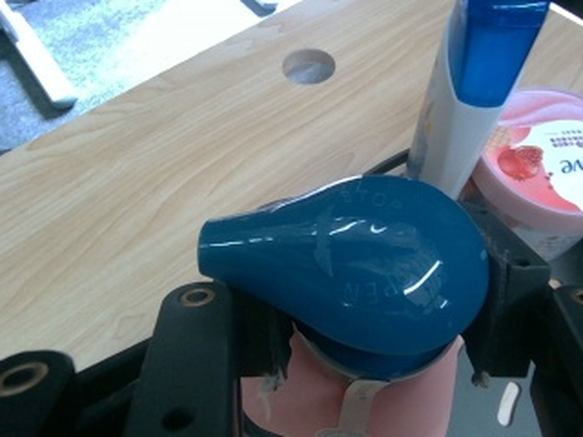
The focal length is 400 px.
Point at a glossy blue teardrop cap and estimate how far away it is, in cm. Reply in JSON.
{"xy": [361, 255], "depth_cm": 7.3}
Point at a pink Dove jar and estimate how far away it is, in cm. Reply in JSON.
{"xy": [560, 172], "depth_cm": 22.1}
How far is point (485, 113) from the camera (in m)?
0.166
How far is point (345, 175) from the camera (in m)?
0.307
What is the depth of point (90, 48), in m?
1.294
